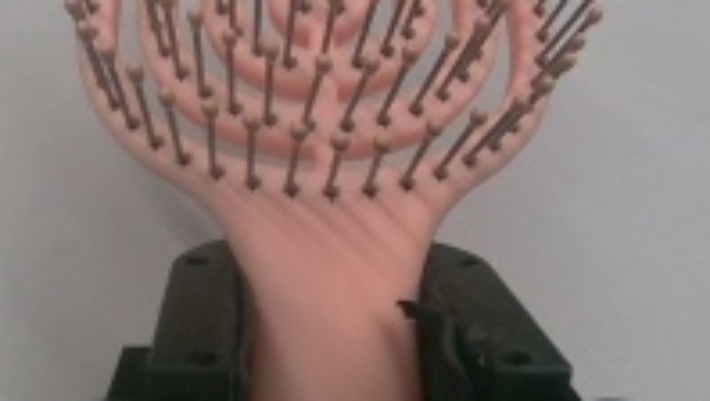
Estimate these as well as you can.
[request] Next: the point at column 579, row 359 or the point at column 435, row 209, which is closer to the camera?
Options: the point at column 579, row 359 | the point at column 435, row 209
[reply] the point at column 435, row 209
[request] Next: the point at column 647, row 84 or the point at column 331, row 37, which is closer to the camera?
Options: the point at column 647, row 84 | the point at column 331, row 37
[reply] the point at column 331, row 37
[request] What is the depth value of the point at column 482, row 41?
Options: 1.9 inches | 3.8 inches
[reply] 3.8 inches
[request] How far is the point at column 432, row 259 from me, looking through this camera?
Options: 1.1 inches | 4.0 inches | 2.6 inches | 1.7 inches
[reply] 4.0 inches
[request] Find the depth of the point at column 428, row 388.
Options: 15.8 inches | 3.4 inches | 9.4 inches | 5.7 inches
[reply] 3.4 inches
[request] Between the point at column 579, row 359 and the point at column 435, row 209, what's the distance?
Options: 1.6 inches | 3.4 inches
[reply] 3.4 inches
